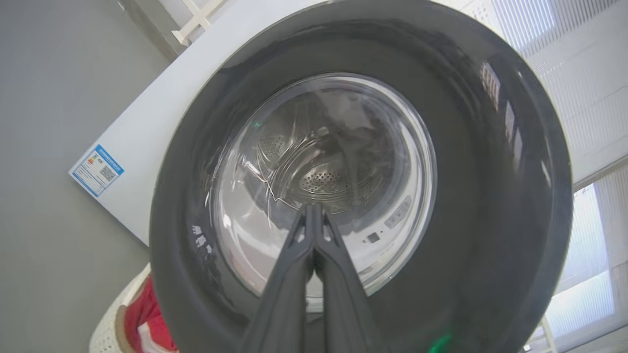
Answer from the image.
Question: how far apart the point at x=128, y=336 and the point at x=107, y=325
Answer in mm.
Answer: 45 millimetres

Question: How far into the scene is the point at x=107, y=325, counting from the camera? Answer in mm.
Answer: 404 millimetres

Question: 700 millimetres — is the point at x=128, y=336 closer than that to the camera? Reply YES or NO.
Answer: YES

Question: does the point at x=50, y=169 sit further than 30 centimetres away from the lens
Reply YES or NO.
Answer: YES

